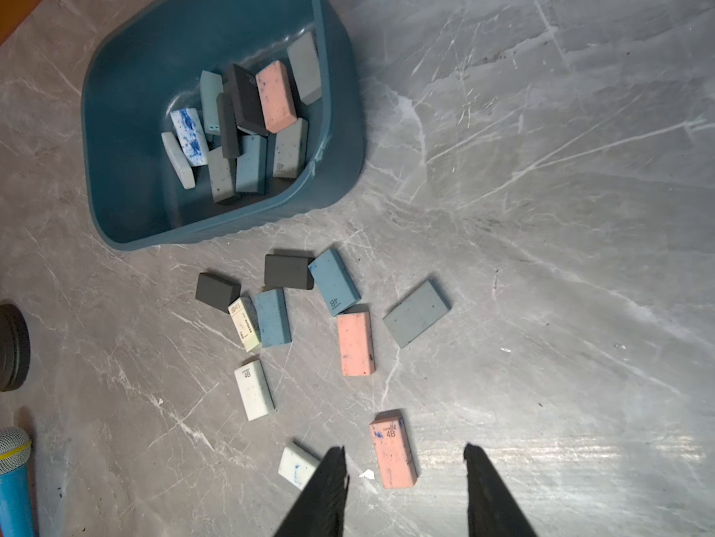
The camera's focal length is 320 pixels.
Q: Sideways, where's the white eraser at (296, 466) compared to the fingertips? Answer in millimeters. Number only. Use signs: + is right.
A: -92
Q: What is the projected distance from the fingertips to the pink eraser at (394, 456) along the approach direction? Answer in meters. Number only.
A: 0.094
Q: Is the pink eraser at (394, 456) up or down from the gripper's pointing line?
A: down
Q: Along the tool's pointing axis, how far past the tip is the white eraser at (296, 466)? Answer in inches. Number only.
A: 4.4
